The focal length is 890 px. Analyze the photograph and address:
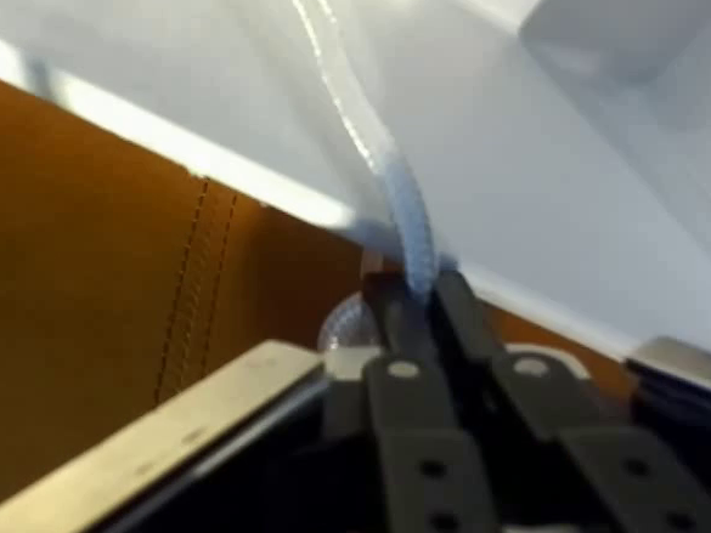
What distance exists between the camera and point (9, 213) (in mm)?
218

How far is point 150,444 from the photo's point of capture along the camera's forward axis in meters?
0.104

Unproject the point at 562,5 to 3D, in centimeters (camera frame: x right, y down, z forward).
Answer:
(6.6, -8.5, 29.4)

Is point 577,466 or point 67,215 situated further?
point 67,215

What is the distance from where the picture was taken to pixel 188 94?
157 mm

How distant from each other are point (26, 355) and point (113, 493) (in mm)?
113

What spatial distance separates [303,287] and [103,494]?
16.7 centimetres

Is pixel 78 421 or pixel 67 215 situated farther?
pixel 67 215

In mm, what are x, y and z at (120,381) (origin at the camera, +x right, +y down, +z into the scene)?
(-55, 27, 206)

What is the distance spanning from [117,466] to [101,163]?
6.32 inches

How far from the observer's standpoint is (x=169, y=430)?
4.23 inches

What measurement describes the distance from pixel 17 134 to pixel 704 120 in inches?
8.10

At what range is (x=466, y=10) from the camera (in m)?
0.287

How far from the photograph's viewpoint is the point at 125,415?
0.660ft

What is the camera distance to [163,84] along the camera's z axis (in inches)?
6.07

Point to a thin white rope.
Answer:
(328, 47)

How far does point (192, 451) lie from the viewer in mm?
103

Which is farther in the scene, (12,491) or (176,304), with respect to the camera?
(176,304)
